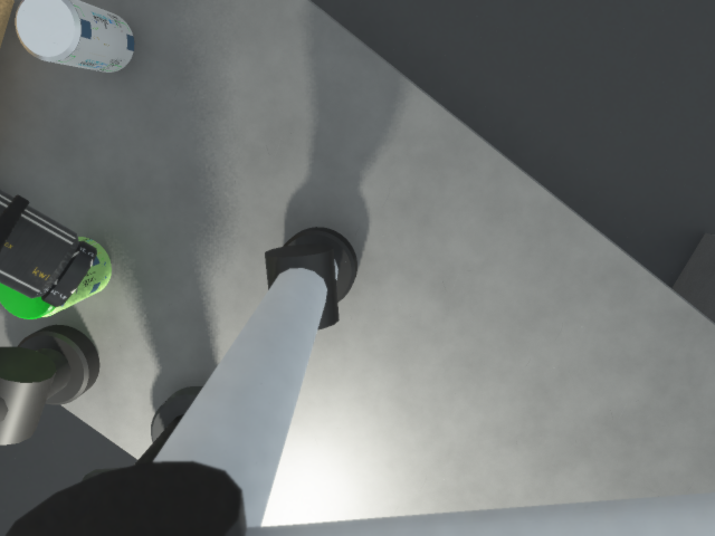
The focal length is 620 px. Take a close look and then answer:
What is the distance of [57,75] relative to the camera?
740 millimetres

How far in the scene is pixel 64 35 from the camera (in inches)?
23.92

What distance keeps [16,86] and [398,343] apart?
21.64 inches

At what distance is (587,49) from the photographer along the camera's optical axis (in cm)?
150.5

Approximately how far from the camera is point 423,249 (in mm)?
739

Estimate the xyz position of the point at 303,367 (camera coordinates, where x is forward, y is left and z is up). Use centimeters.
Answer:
(41.4, 3.6, -6.7)

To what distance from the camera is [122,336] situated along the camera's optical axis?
2.637 feet

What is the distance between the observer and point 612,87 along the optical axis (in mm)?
1517

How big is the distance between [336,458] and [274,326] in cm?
43.8

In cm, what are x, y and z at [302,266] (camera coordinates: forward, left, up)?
(60.9, 5.4, 0.1)

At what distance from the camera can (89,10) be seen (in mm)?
635

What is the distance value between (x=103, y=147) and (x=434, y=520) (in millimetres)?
682

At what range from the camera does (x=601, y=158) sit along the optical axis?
5.104ft

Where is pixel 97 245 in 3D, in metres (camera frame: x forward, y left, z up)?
(0.769, 0.317, 0.028)

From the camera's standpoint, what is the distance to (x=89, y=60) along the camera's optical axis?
2.147ft

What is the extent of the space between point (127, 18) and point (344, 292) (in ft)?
1.31
